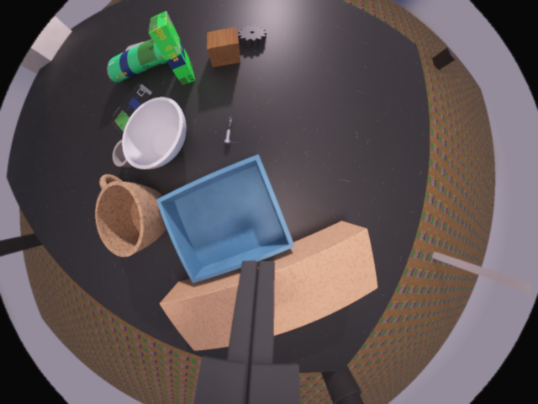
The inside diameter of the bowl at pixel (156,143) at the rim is 8.3 cm.
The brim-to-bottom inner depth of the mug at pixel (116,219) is 6.6 cm.
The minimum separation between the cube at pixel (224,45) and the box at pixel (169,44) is 3.1 cm.
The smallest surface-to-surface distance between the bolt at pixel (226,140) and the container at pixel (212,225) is 3.5 cm.
